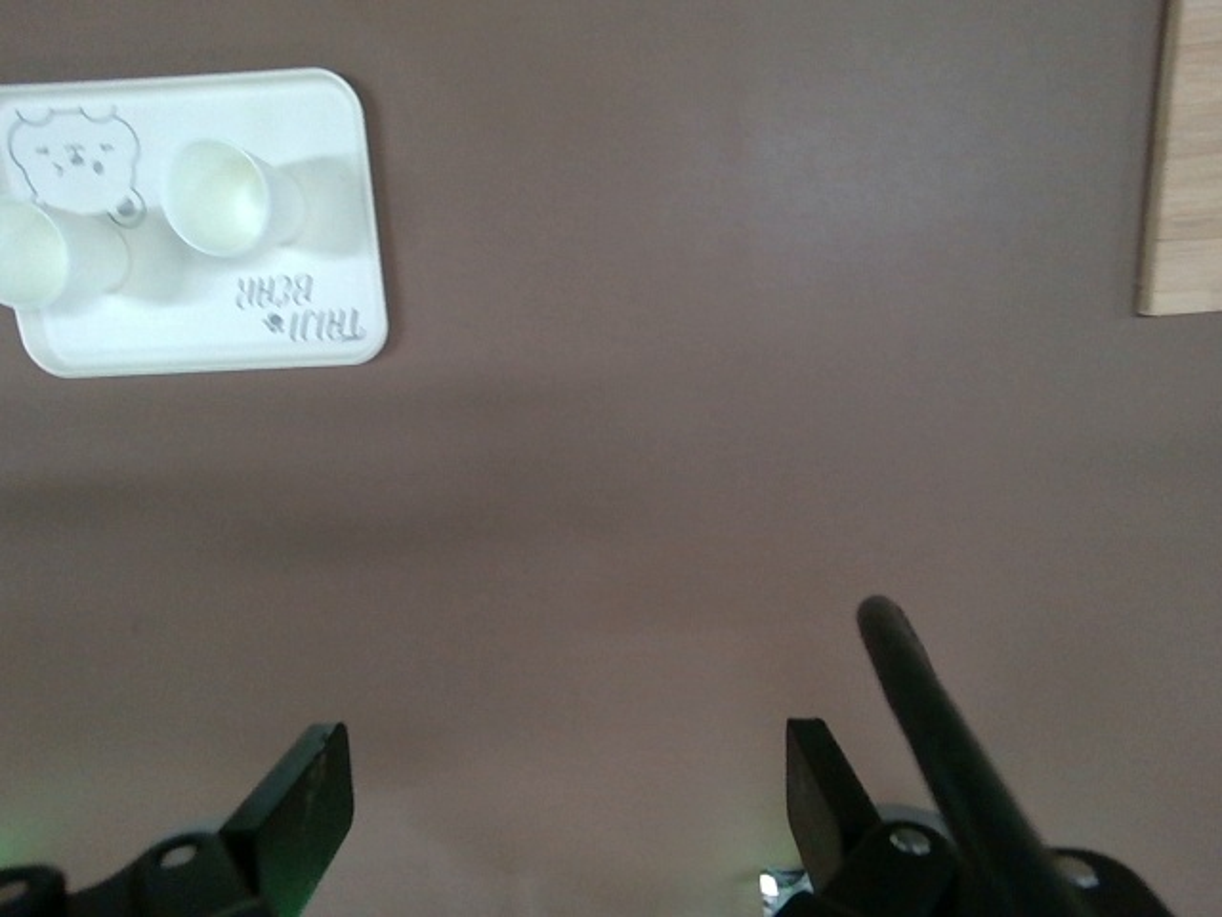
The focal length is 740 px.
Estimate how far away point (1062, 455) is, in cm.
60.0
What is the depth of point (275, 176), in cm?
55.9
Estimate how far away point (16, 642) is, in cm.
69.7
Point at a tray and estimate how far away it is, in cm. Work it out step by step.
Position in the image: (115, 342)
Endpoints: (183, 76), (197, 372)
Span in the image = √((197 − 183)² + (372 − 76)²) = 296 px
Real span ≈ 23.0 cm
Depth = focal length × real span / span in the image = 740 × 23.0 / 296 = 57.5 cm
